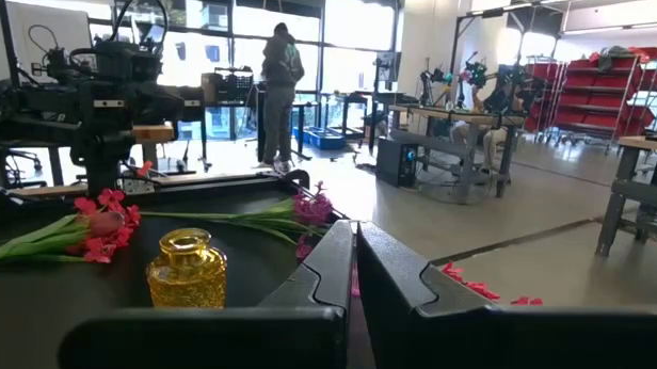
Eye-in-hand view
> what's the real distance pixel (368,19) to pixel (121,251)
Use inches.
Estimated: 210.6 inches.
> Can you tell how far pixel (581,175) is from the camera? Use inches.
Looks like 165.7 inches.
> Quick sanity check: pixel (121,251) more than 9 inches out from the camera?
yes
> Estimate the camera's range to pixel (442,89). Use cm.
Somewhere near 373.4 centimeters.
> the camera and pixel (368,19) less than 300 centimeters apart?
no
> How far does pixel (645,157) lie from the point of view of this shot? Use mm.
Roughly 2436 millimeters.
